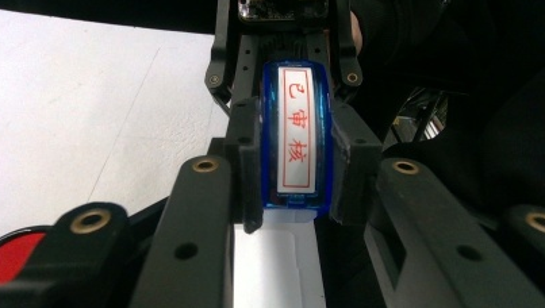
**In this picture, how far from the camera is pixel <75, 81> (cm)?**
35.3 centimeters

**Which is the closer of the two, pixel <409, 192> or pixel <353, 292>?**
pixel <409, 192>

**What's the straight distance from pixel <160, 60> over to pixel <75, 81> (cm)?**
11.0 centimeters

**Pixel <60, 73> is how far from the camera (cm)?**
35.9 centimeters

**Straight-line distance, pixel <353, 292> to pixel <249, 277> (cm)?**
8.4 centimeters

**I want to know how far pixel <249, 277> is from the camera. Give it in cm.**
22.8 centimeters

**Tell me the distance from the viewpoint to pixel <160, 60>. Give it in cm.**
40.9 centimeters

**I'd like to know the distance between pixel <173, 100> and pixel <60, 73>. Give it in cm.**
14.9 centimeters

